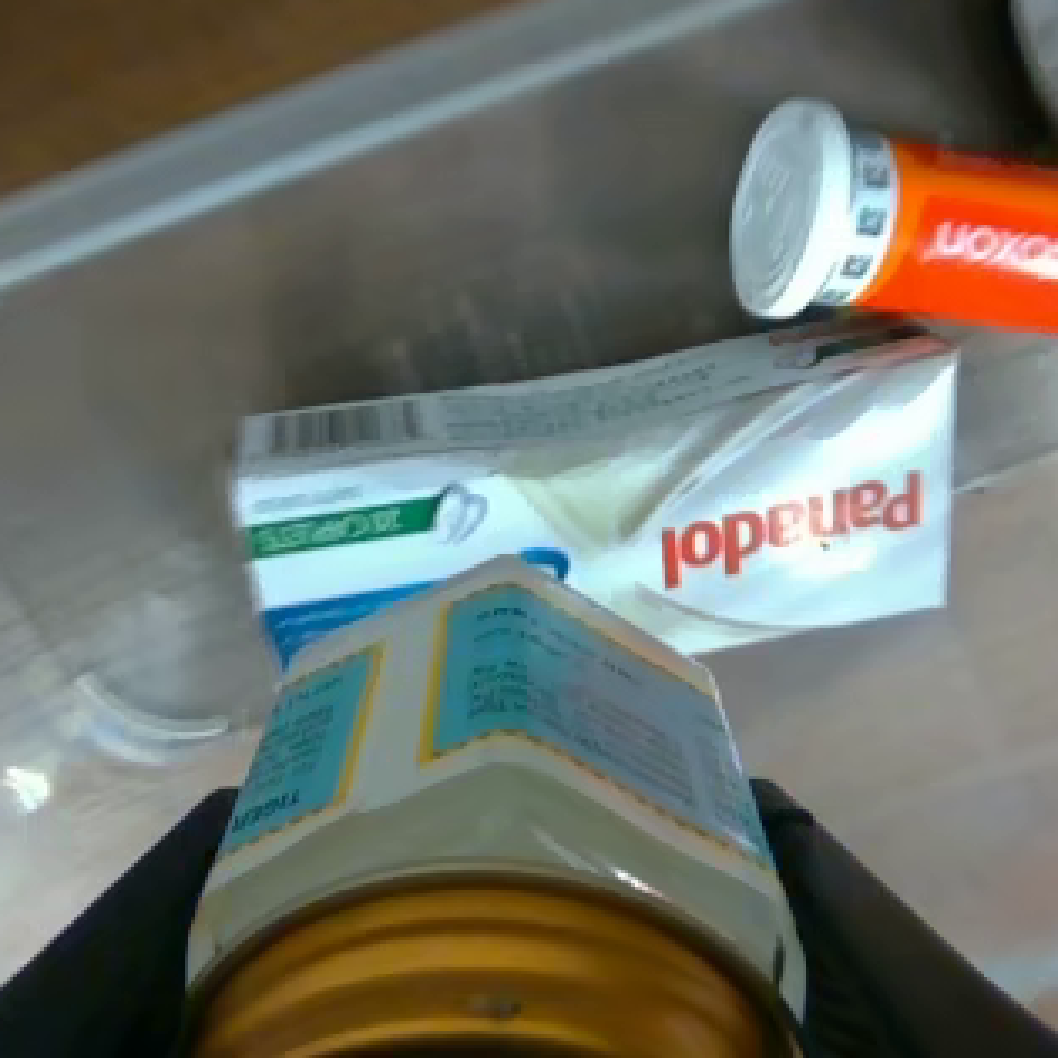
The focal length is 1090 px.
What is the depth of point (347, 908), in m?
0.064
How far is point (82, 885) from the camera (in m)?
0.244
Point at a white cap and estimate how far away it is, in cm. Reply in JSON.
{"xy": [794, 179], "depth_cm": 17.2}
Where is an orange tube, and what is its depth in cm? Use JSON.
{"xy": [885, 223], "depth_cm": 16.8}
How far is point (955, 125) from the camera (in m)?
0.197
